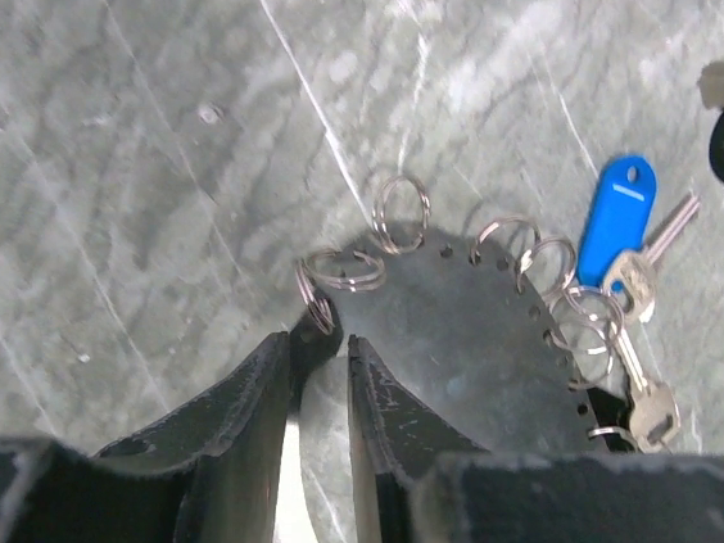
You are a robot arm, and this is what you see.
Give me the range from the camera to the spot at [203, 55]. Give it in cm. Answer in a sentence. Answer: That's 15.0 cm.
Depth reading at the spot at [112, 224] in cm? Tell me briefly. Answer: Roughly 14.7 cm.
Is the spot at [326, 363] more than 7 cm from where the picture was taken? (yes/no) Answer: Yes
